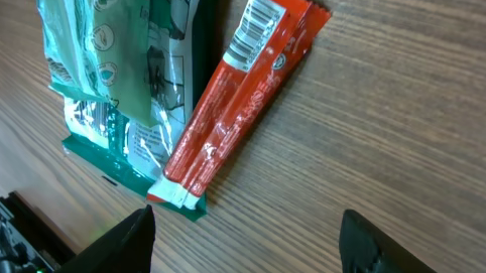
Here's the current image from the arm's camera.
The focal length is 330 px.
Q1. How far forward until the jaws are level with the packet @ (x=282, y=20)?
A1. Roughly 6.3 cm

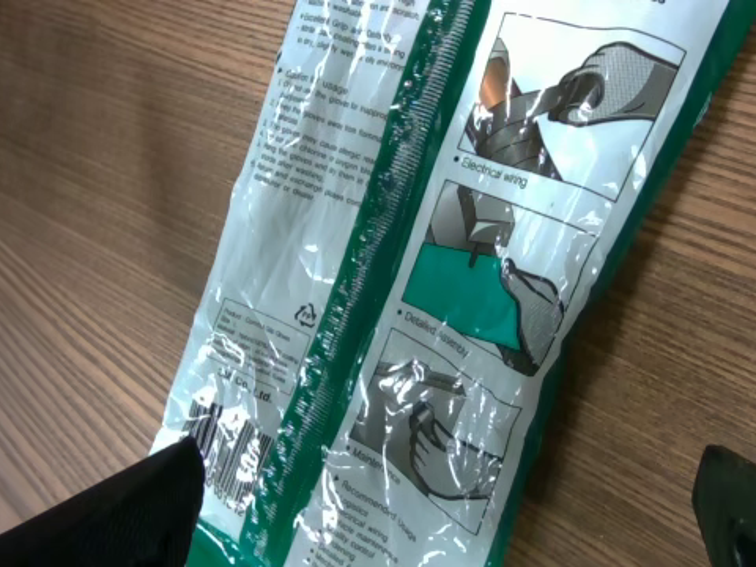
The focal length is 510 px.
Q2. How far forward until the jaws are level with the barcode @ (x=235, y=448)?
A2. Roughly 6.3 cm

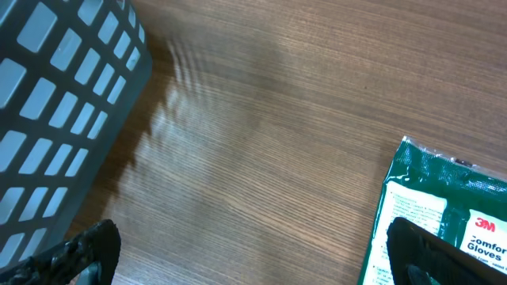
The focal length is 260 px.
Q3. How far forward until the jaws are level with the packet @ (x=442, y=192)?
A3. Roughly 12.0 cm

